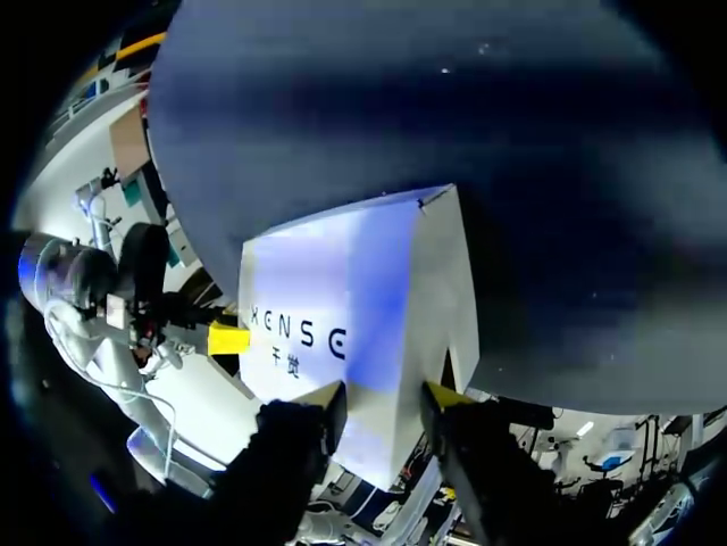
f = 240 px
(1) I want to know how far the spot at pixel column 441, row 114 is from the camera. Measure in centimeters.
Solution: ~9.0cm
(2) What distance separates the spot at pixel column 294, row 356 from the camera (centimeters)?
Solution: ~13.8cm
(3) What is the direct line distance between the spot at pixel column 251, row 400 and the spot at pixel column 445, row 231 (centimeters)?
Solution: ~391.6cm
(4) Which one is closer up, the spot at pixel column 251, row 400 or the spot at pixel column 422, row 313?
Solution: the spot at pixel column 422, row 313
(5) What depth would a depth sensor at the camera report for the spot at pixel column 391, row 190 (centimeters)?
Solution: ~13.6cm
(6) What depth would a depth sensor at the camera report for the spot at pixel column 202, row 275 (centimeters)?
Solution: ~212.2cm
